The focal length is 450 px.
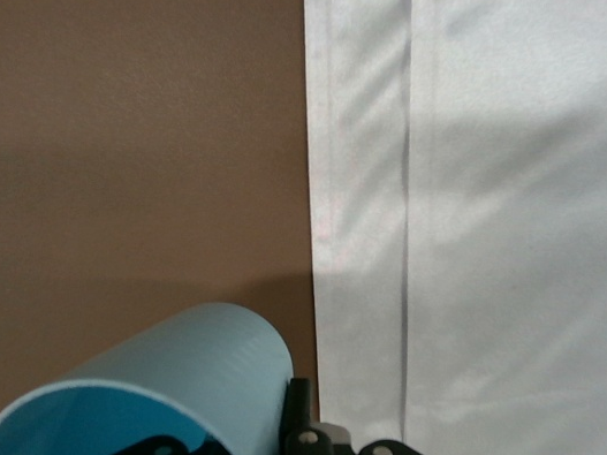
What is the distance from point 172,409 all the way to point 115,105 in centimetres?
13.4

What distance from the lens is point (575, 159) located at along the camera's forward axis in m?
0.190

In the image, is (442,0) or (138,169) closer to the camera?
(442,0)

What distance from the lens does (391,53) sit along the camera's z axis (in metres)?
0.187

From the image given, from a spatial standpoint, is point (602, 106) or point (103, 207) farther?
point (103, 207)

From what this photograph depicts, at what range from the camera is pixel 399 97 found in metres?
0.190

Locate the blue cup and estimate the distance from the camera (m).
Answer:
(143,415), 0.179 m

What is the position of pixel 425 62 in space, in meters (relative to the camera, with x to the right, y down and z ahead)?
(0.051, -0.068, 0.186)

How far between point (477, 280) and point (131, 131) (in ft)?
0.561

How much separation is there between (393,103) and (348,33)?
0.110ft

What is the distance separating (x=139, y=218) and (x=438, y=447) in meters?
0.189

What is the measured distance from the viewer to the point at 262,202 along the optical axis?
20.5cm

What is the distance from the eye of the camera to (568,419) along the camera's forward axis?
0.712ft

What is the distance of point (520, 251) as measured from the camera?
0.200 meters

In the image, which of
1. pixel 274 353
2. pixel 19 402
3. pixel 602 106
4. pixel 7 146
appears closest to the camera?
pixel 19 402

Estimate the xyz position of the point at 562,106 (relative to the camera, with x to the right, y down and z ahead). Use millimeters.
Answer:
(109, -51, 186)

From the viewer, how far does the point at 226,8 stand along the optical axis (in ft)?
0.618

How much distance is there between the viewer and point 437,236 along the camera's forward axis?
7.92 inches
